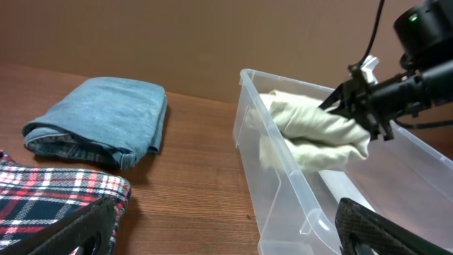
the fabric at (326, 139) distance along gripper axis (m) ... 0.225
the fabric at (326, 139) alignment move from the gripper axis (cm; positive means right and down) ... [14.6, 9.1]
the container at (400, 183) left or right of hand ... right
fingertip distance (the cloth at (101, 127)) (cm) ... 29.3
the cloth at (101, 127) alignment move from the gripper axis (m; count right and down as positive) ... [-0.179, 0.070]
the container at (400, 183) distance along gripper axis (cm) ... 22.7
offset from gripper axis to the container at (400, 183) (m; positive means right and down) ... [0.287, 0.175]
